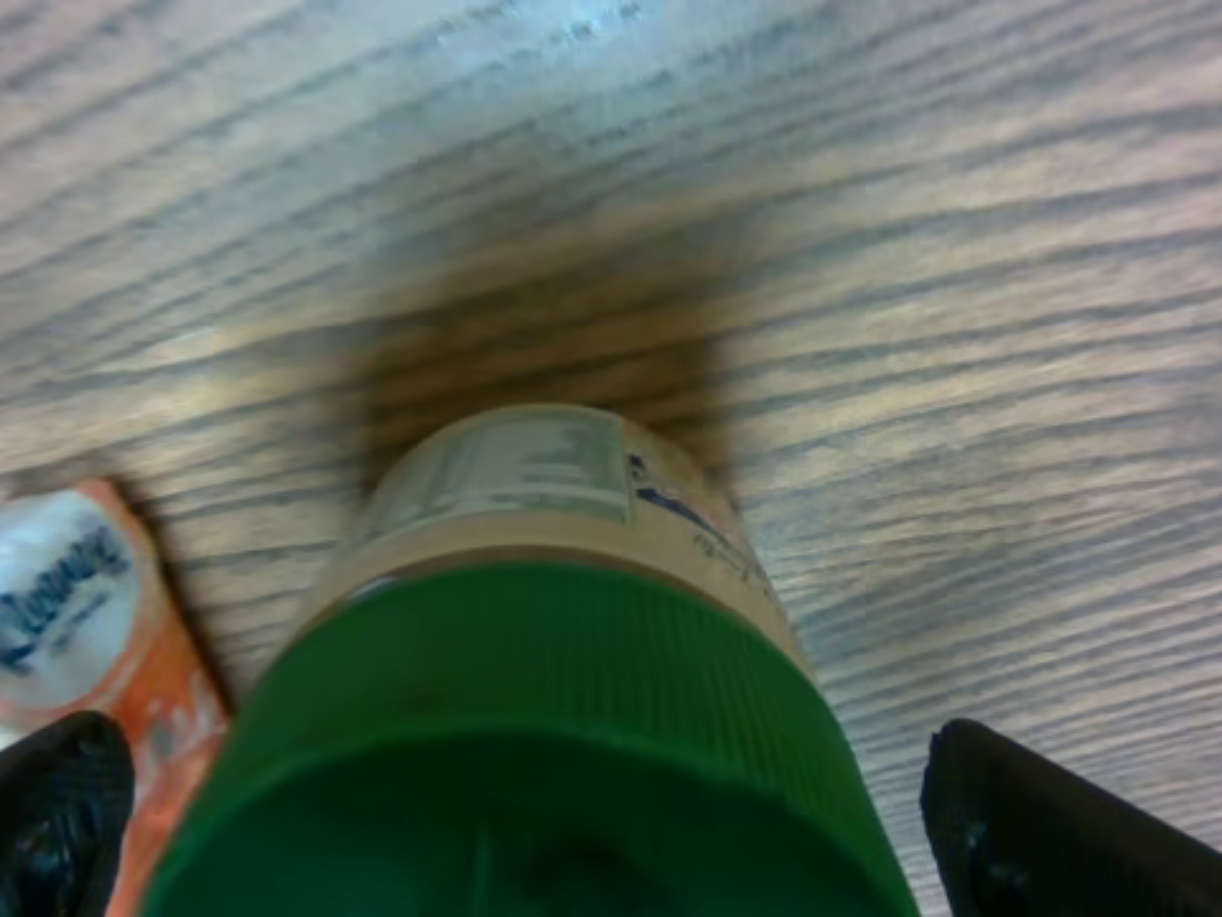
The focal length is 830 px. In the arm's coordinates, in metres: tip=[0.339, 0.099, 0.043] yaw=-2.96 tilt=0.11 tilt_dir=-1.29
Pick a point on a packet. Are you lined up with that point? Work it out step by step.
Packet: at (11, 632)
Going straight down, the gripper lands at: (537, 564)
Gap right in the picture: about -0.070 m
Gap up in the picture: about 0.007 m, after correcting for the viewing angle (in raw pixels, the point is below the landing spot)
Picture right, in the arm's axes = (cos(yaw), sin(yaw)) = (cos(-2.96), sin(-2.96)) = (-0.984, -0.181)
Picture up, in the arm's axes = (-sin(yaw), cos(yaw)) = (0.181, -0.984)
Move = gap right * picture right + gap up * picture up = -0.070 * (-0.984, -0.181) + 0.007 * (0.181, -0.984) = (0.070, 0.006) m
Goal = tip + move = (0.339, 0.099) + (0.070, 0.006) = (0.409, 0.105) m
Length of the move = sqrt(0.070^2 + 0.006^2) = 0.070 m
Lined up (within 0.02 m)? 0.070 >= 0.02, so no
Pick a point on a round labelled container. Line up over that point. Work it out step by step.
Round labelled container: at (535, 739)
Going straight down, the gripper lands at: (537, 564)
Gap right in the picture: about 0.001 m
Gap up in the picture: about 0.026 m, after correcting for the viewing angle (in raw pixels, the point is below the landing spot)
Picture right, in the arm's axes = (cos(yaw), sin(yaw)) = (cos(-2.96), sin(-2.96)) = (-0.984, -0.181)
Picture up, in the arm's axes = (-sin(yaw), cos(yaw)) = (0.181, -0.984)
Move = gap right * picture right + gap up * picture up = 0.001 * (-0.984, -0.181) + 0.026 * (0.181, -0.984) = (0.004, -0.026) m
Goal = tip + move = (0.339, 0.099) + (0.004, -0.026) = (0.343, 0.073) m
Length of the move = sqrt(0.004^2 + (-0.026)^2) = 0.026 m
Lined up before the move (within 0.02 m)? 0.026 >= 0.02, so no
